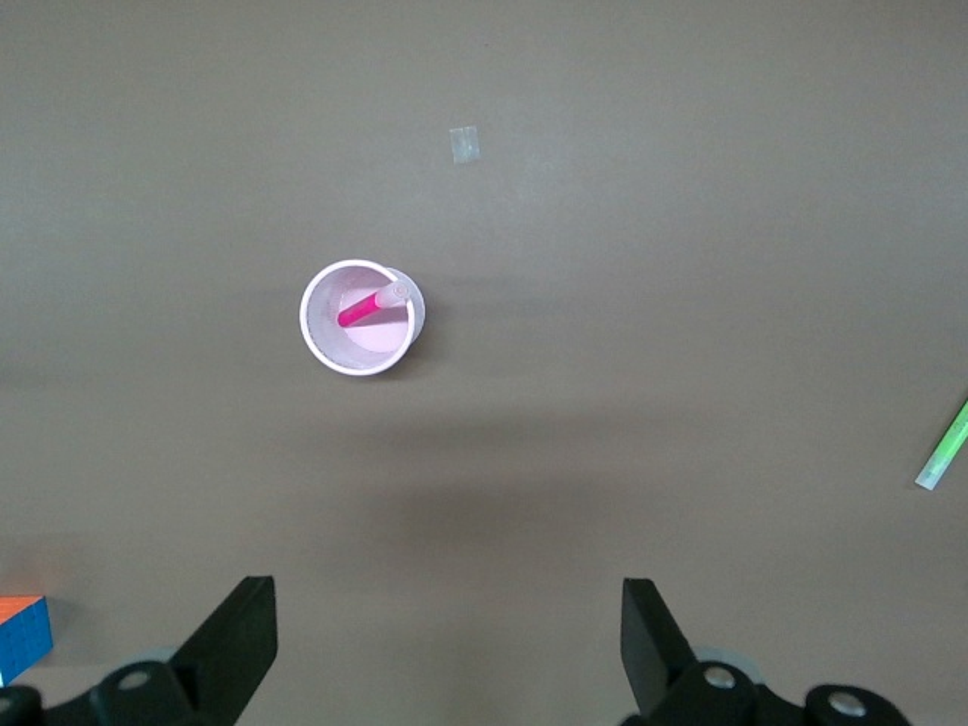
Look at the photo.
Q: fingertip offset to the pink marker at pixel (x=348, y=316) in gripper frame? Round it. Left by 12 cm, up by 8 cm and forward by 37 cm.
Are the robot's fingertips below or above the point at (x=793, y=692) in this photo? Above.
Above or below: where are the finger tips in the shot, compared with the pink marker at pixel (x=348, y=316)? Below.
